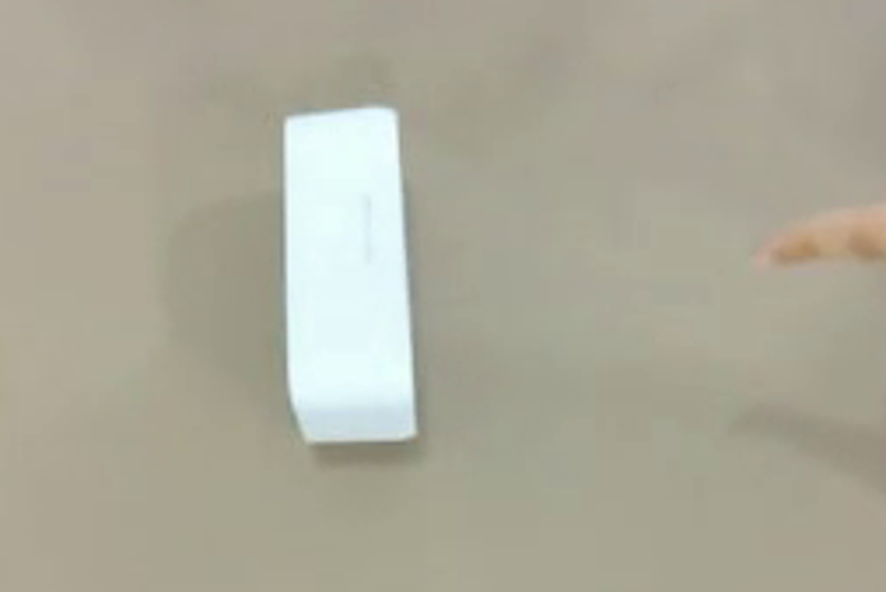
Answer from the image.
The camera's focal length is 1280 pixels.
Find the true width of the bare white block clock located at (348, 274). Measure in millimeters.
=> 48 millimeters
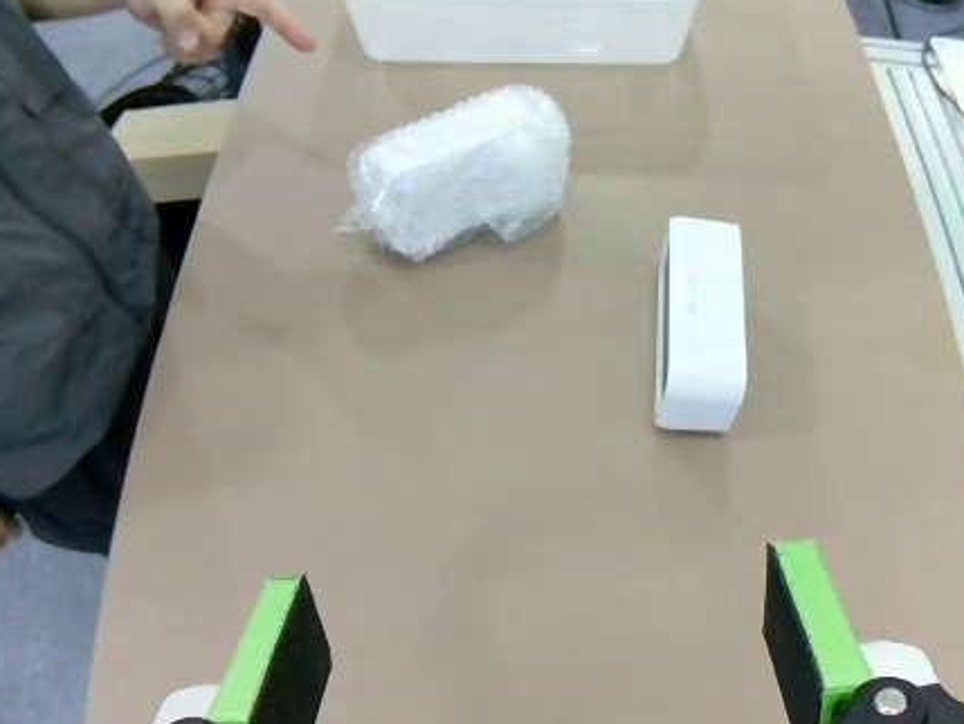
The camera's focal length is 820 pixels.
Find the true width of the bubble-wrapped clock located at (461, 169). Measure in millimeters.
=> 91 millimeters
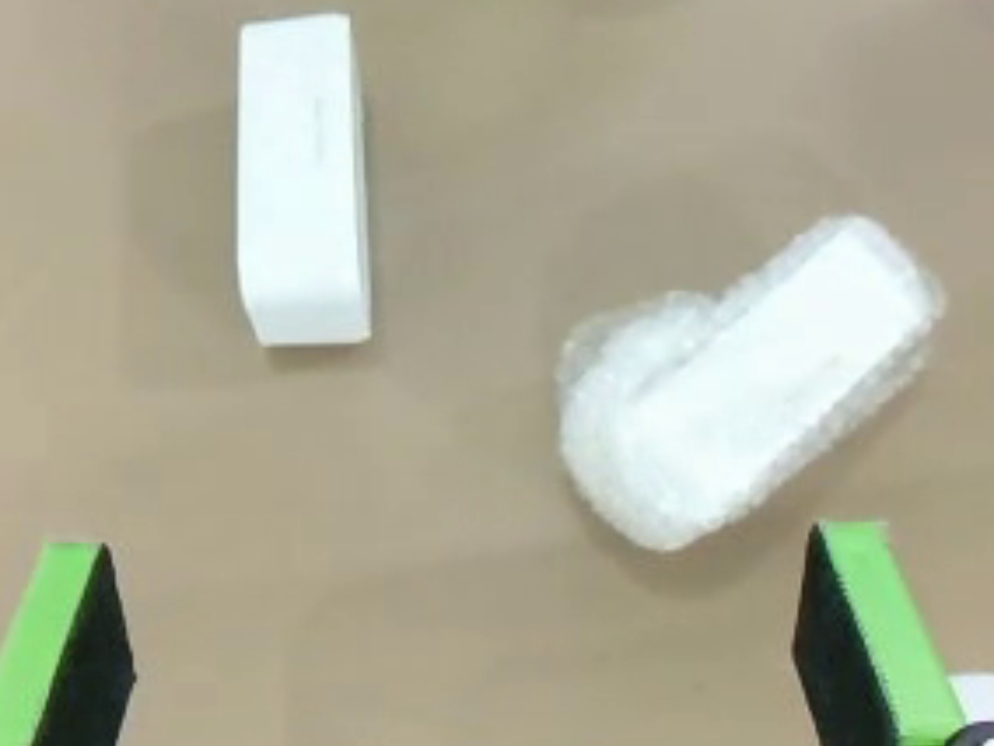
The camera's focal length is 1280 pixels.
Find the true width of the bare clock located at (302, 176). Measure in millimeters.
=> 51 millimeters
